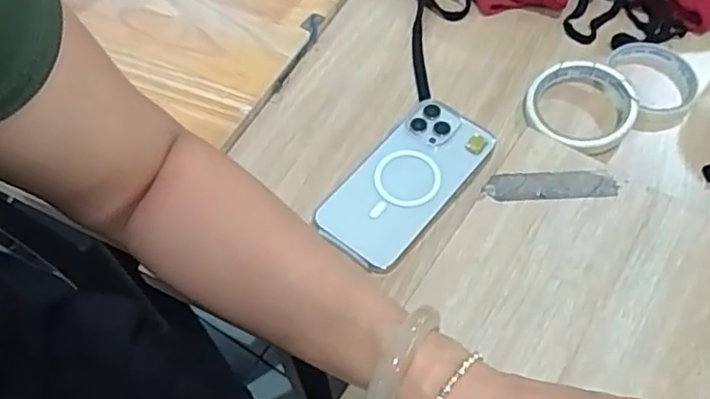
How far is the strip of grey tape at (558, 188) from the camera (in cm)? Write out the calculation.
Edges: (483, 189), (617, 183)
True span parallel to the image plane: about 10.3 cm
Apparent span = sqrt((617 - 483)^2 + (189 - 183)^2) = 134 px
Focal length: about 630 px
Depth = focal length * true span / apparent span = 630 * 10.3 / 134 = 48.4 cm
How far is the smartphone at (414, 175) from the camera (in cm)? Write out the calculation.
Edges: (462, 116), (343, 251)
True span parallel to the image plane: about 14.9 cm
Apparent span = sqrt((462 - 343)^2 + (251 - 116)^2) = 180 px
Depth = focal length * true span / apparent span = 630 * 14.9 / 180 = 52.1 cm
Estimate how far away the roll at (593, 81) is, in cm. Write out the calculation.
Edges: (522, 108), (639, 108)
True span parallel to the image plane: about 10.4 cm
Apparent span = 639 - 522 = 117 px
Depth = focal length * true span / apparent span = 630 * 10.4 / 117 = 56.0 cm
